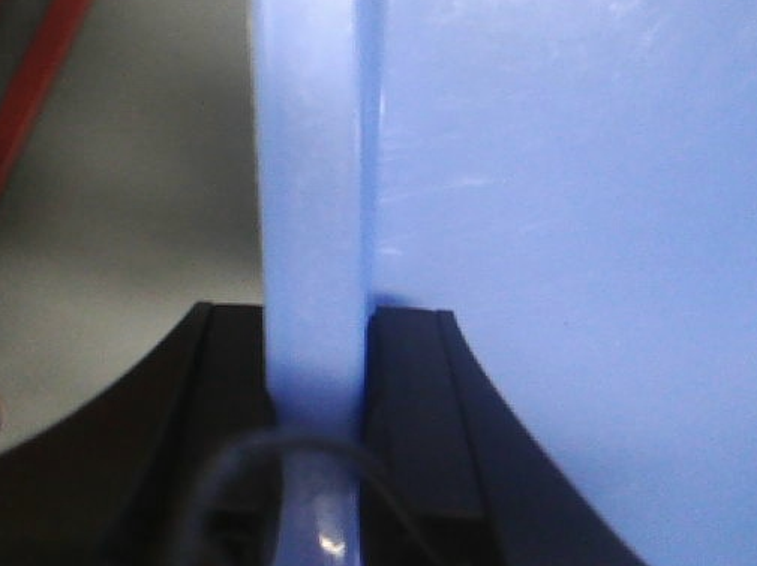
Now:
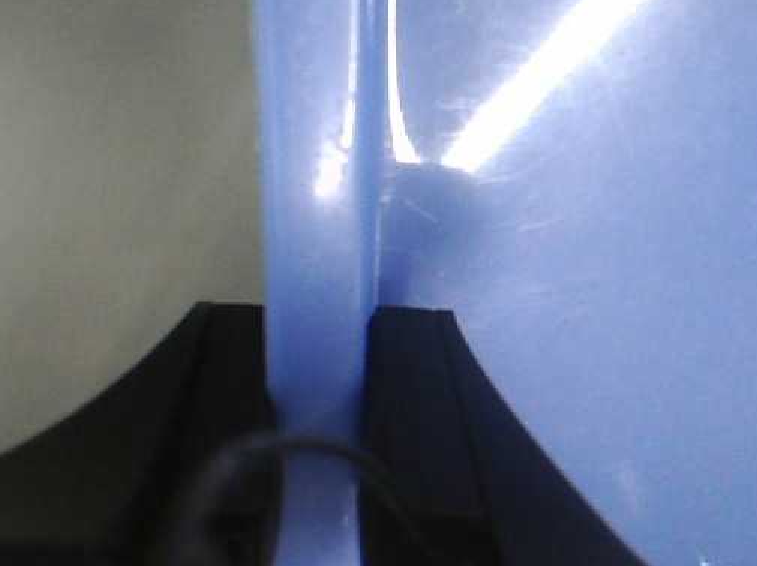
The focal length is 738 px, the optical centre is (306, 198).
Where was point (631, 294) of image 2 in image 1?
[644, 298]
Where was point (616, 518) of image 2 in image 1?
[626, 526]
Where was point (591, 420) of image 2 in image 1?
[601, 426]
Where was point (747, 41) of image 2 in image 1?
out of view
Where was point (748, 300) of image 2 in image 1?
out of view
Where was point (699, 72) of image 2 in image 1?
[714, 71]
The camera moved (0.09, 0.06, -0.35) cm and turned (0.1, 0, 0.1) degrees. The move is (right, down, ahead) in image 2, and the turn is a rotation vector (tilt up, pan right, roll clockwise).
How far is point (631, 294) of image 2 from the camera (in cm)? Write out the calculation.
Match in image 1: (644, 298)
Lens distortion: small
Corrected for the turn = (644, 298) rotated by (-0.1, 0, -0.1) degrees = (644, 299)
Parallax in x = 644 - 631 = 13 px
Pixels from centre = 644 - 306 = 338 px
Depth = (focal length * move right - pixels from centre * move ahead) / parallax = (738 * 0.09 - 338 * (-0.35)) / 13 = (66.42 - (-118.3)) / 13 = 184.72 / 13 = 14.2 cm
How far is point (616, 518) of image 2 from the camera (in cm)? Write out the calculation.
Match in image 1: (626, 526)
Lens distortion: small
Corrected for the turn = (626, 526) rotated by (-0.1, 0, -0.1) degrees = (627, 527)
Parallax in x = 627 - 616 = 11 px
Pixels from centre = 627 - 306 = 321 px
Depth = (focal length * move right - pixels from centre * move ahead) / parallax = (738 * 0.09 - 321 * (-0.35)) / 11 = (66.42 - (-112.35)) / 11 = 178.77 / 11 = 16.3 cm
